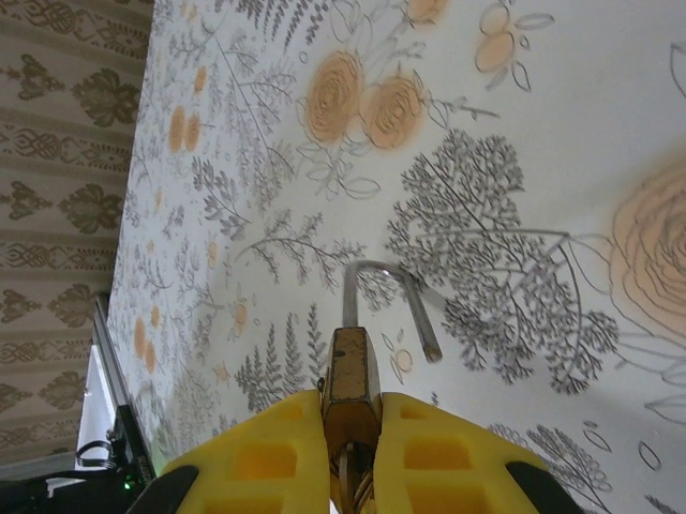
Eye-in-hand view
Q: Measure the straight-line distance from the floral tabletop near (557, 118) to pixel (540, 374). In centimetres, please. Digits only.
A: 6.7
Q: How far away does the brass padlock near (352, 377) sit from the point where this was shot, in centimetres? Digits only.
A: 8.2
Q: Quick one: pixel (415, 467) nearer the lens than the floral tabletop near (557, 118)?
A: Yes.
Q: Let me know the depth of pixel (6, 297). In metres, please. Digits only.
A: 0.523
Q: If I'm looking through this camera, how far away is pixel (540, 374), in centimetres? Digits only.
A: 10.9
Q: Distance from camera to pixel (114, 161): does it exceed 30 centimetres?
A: Yes.
